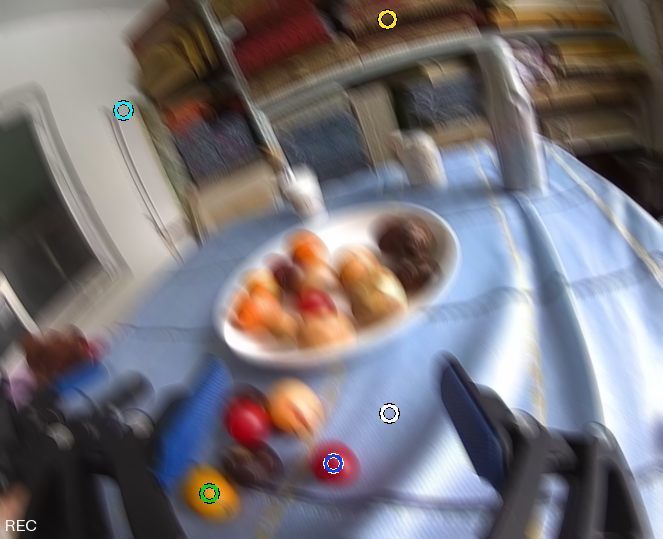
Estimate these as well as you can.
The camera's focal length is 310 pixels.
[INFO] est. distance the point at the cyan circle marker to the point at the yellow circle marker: 140.4 centimetres
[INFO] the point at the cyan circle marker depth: 121.6 centimetres
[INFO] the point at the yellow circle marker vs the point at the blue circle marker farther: The point at the yellow circle marker
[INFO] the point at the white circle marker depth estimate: 18.4 centimetres
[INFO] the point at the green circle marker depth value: 14.1 centimetres
